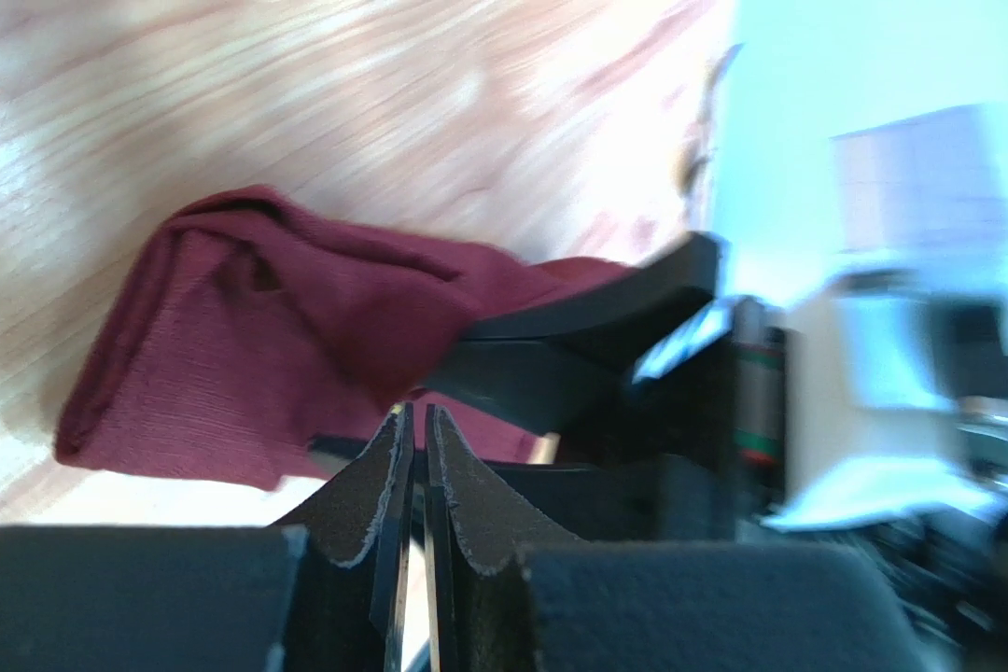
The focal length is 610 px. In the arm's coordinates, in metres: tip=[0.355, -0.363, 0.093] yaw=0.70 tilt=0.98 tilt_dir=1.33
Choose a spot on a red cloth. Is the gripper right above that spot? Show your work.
Red cloth: pixel (287, 318)
Spot straight below the gripper: (249, 350)
Error right in the image: about 0.015 m
Error up in the image: about 0.007 m
Image right, in the arm's axes = (cos(yaw), sin(yaw)) = (cos(0.70), sin(0.70)) = (0.765, 0.644)
Image up, in the arm's axes = (-sin(yaw), cos(yaw)) = (-0.644, 0.765)
Move = error right * image right + error up * image up = 0.015 * (0.765, 0.644) + 0.007 * (-0.644, 0.765) = (0.007, 0.015) m
Goal = tip + move = (0.355, -0.363) + (0.007, 0.015) = (0.362, -0.348) m
Length of the move = sqrt(0.007^2 + 0.015^2) = 0.017 m
Lined up (within 0.02 m)? 0.017 < 0.02, so yes
